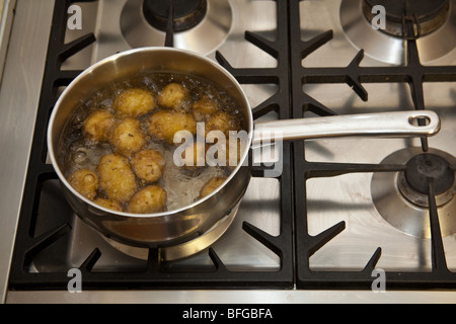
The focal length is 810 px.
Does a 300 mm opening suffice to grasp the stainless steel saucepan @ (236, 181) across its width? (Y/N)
Y
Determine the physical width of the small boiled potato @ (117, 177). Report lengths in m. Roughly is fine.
0.03 m
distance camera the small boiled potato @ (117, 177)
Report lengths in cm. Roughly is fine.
79 cm
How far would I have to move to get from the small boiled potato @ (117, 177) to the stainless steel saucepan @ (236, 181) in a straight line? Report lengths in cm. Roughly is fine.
12 cm
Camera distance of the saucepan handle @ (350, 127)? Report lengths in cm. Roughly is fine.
77 cm
